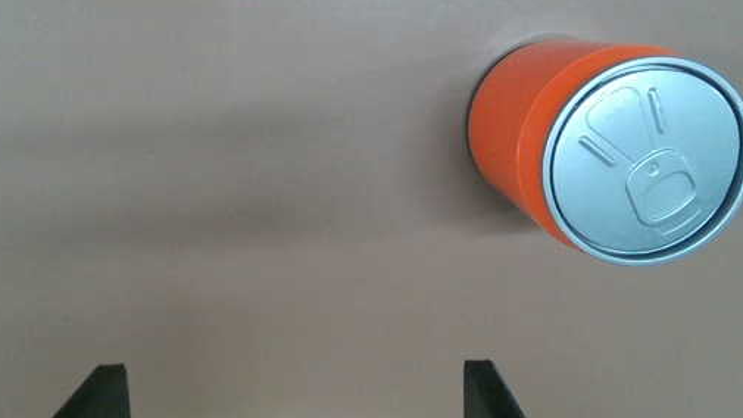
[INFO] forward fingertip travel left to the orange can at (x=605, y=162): 0.274 meters
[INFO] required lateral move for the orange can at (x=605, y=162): Right
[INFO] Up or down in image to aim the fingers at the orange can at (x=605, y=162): Up
